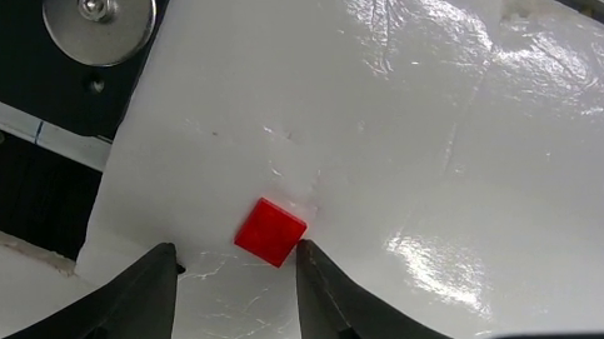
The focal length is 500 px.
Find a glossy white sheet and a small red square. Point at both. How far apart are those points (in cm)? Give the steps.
Glossy white sheet: pixel (453, 125), depth ≈ 14.3 cm
Small red square: pixel (271, 232), depth ≈ 15.1 cm
Offset in the image plane ≈ 6.1 cm
Depth offset = 15.1 − 14.3 = 0.8 cm
Distance = √(offset in the image plane² + depth offset²) = √(6.1² + 0.8²) = 6.2 cm
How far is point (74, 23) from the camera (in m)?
0.131
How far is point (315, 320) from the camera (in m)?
0.091
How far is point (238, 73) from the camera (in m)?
0.140
